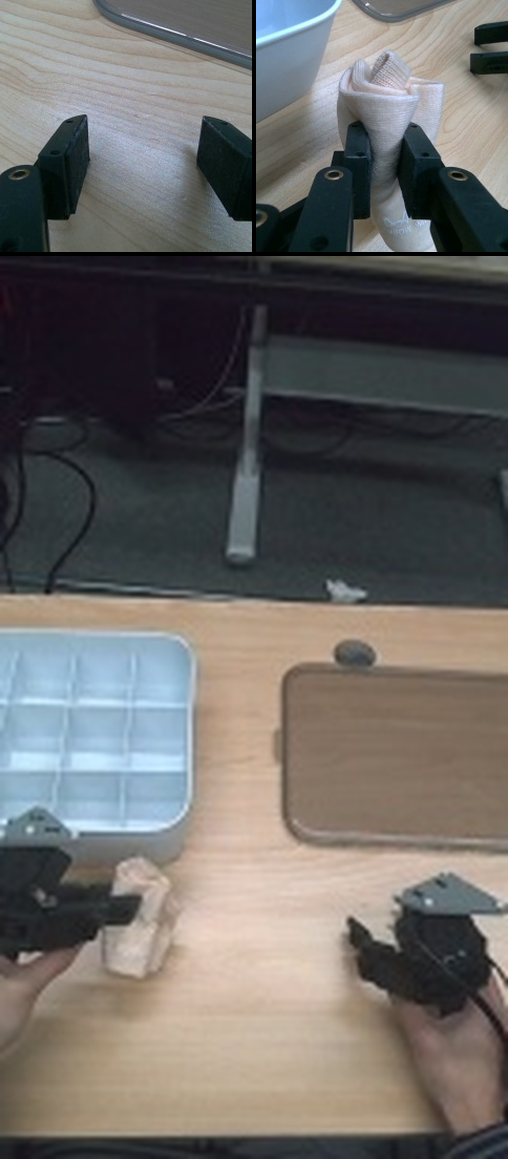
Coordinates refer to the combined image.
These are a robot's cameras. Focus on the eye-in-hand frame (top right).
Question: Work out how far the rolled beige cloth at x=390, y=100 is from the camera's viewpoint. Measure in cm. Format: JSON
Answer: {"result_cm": 8.1}

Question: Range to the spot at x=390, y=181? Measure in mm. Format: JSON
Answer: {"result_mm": 96}

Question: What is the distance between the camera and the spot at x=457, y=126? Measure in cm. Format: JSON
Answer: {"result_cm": 22.0}

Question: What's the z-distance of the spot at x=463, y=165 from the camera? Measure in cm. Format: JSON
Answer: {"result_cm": 20.1}

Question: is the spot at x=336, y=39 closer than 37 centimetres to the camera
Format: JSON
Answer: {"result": true}

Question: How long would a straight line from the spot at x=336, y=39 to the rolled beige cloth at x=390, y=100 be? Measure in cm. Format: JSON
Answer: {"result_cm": 15.7}

